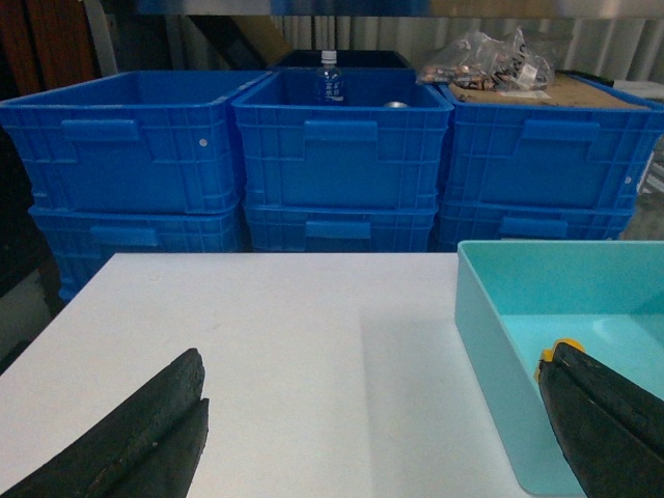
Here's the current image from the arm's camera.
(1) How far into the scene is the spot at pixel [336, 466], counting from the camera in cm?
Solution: 33.9
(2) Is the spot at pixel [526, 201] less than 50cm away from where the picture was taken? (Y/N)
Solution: N
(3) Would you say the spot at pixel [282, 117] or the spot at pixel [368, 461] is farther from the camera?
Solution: spot at pixel [282, 117]
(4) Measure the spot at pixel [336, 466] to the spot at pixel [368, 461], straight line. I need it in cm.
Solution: 2.7
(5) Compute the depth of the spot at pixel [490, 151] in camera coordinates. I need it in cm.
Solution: 64.2
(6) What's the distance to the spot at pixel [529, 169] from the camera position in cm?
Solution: 65.0
